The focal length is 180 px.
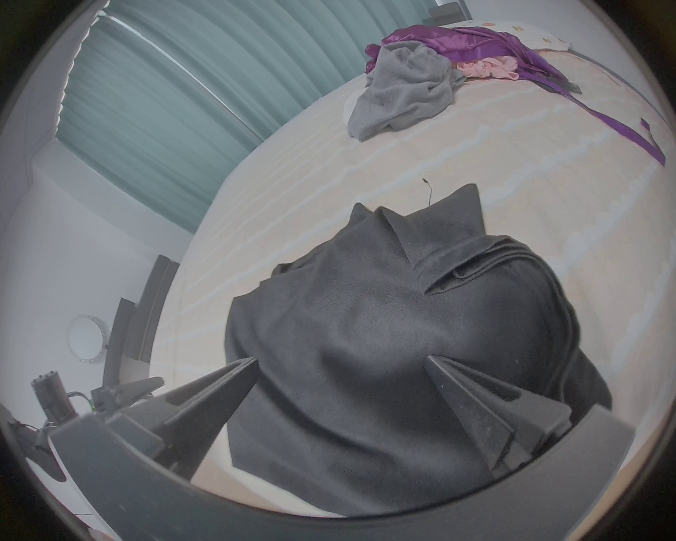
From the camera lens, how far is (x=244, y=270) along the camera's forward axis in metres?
0.288

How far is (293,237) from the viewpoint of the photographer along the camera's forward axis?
0.799ft

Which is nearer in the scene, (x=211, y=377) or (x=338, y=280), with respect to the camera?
(x=211, y=377)

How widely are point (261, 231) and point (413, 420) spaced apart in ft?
1.101

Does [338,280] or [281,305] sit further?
[281,305]

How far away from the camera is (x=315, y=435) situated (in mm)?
103

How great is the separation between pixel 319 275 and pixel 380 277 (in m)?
0.051

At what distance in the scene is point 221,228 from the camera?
0.513 m

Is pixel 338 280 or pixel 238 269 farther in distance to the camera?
pixel 238 269

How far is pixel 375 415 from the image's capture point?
9.2 centimetres

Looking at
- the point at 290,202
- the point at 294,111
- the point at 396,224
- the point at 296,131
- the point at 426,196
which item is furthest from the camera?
the point at 294,111

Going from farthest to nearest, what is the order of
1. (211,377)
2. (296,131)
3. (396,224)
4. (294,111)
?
(294,111) → (296,131) → (396,224) → (211,377)

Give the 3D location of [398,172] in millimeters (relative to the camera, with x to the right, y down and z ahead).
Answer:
(69, -113, 188)

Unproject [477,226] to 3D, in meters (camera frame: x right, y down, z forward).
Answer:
(0.100, -0.032, 0.108)

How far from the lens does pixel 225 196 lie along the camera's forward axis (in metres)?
0.759

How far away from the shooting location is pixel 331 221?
214mm

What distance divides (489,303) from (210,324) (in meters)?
0.386

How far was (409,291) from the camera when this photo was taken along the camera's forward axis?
11.6cm

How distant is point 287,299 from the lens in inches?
6.81

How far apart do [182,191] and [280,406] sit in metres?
2.360

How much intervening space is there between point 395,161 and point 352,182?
61mm

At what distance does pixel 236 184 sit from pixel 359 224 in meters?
0.852

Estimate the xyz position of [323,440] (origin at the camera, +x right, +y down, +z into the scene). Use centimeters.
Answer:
(-1.0, 11.7, 9.8)
